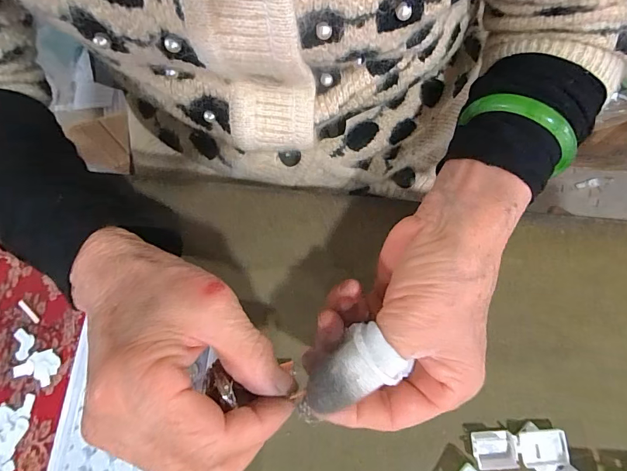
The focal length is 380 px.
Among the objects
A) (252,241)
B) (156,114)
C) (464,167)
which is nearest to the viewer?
(464,167)

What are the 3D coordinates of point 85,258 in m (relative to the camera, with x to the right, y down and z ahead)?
(-0.110, 0.010, 0.197)

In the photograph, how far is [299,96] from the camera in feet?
0.74

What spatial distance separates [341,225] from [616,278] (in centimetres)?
19.5

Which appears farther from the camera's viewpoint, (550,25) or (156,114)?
(156,114)

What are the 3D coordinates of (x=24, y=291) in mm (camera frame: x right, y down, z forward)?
(-214, 40, 309)

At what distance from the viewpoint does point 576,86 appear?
8.54 inches

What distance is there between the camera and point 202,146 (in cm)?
33.7

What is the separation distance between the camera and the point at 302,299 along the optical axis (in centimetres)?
28.3

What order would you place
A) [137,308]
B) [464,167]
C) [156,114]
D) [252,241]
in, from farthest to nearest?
1. [156,114]
2. [252,241]
3. [464,167]
4. [137,308]

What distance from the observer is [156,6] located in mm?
166

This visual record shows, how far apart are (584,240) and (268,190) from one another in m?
0.23

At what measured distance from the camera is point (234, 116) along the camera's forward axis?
0.765 ft

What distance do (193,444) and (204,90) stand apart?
0.18 metres

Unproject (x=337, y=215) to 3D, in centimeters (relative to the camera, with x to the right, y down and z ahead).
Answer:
(1.9, -1.6, 29.1)

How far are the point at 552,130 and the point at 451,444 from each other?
20.9 cm

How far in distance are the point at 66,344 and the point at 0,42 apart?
202 millimetres

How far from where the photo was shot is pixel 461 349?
182 millimetres

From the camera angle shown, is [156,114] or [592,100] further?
[156,114]

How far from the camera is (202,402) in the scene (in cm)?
16.0

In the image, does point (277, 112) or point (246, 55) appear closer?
point (246, 55)

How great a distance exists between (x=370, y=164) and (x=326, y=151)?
2.07 inches

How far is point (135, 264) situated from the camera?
18.8 cm
